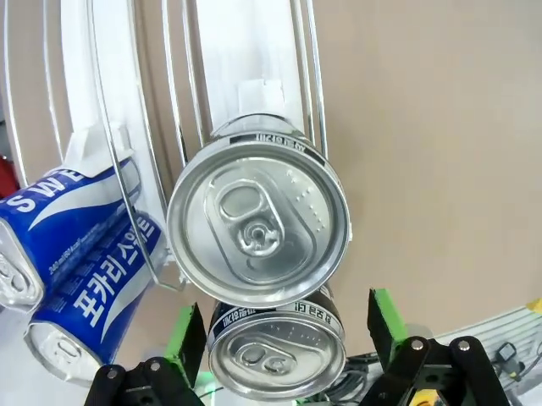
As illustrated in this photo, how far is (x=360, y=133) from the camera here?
8.77 inches

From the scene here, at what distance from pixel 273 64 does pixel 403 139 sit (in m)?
0.115

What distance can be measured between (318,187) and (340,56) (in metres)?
0.160

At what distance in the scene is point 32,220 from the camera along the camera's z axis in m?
0.107

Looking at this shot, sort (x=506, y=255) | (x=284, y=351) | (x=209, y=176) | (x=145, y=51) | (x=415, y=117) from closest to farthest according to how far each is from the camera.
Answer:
1. (x=209, y=176)
2. (x=284, y=351)
3. (x=145, y=51)
4. (x=415, y=117)
5. (x=506, y=255)

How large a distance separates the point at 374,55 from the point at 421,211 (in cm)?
13.6

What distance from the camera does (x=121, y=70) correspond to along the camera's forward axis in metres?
0.194

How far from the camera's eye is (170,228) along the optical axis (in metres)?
0.089

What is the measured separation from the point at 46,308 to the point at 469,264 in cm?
35.2

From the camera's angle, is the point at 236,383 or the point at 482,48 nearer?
the point at 236,383

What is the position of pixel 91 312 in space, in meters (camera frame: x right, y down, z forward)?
(-0.092, 0.053, 0.133)

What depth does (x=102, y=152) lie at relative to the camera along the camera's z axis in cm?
18.5

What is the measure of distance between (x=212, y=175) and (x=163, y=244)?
177mm

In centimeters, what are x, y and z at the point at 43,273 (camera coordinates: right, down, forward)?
(-9.9, 2.8, 10.6)

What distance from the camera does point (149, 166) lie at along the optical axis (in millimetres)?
221

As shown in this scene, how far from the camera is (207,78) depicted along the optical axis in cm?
20.0

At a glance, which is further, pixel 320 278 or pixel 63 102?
pixel 63 102

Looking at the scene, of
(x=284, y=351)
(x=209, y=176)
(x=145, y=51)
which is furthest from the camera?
(x=145, y=51)

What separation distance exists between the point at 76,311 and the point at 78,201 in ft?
0.187

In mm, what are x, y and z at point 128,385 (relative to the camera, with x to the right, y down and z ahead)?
(-49, 60, 85)

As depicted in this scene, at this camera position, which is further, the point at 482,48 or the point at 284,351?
the point at 482,48

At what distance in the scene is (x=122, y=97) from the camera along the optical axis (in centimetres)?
20.2

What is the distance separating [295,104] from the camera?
0.688 feet
